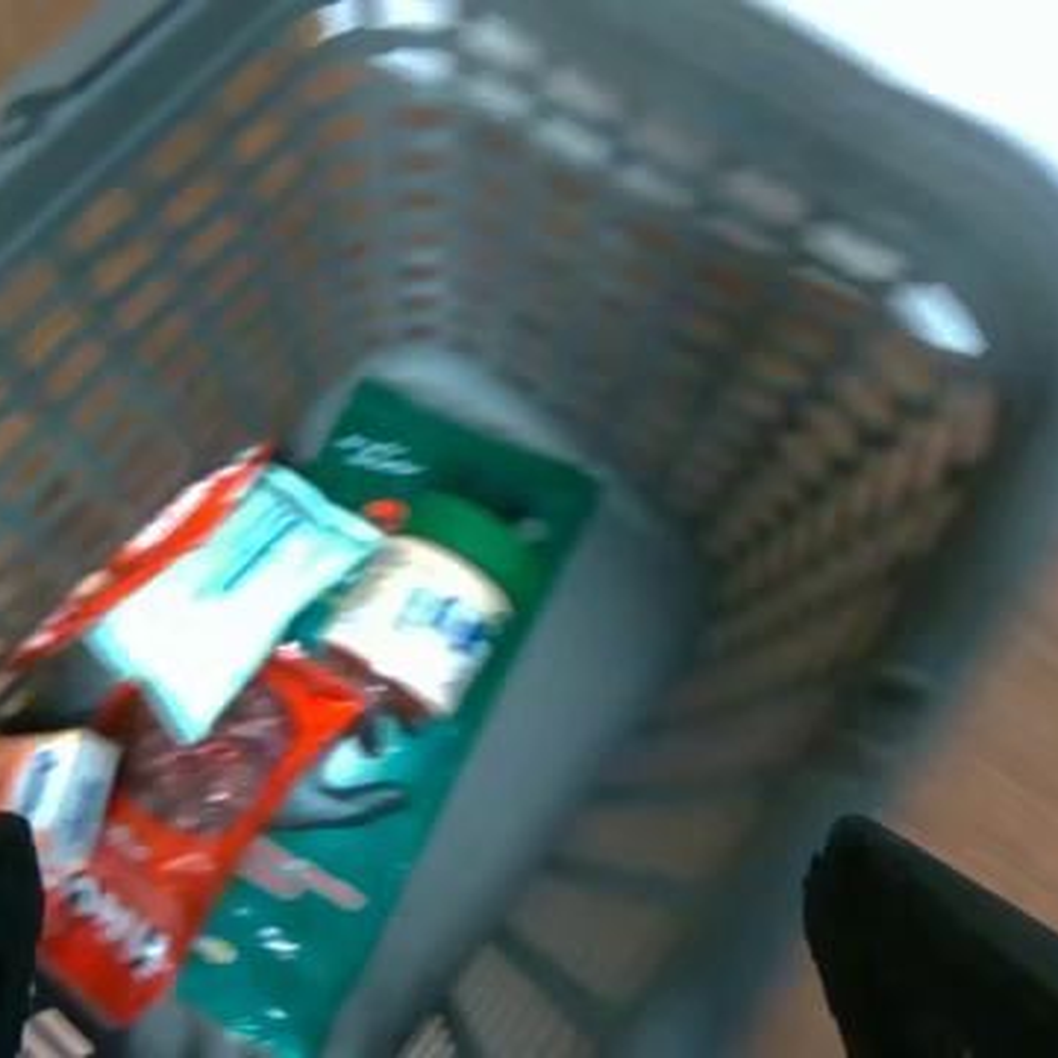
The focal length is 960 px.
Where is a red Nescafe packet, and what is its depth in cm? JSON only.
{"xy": [198, 792], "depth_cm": 41.4}
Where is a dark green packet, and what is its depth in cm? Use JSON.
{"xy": [298, 924], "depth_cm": 41.7}
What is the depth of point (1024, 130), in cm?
43.4
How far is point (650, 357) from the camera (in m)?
0.41
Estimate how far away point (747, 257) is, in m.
0.34
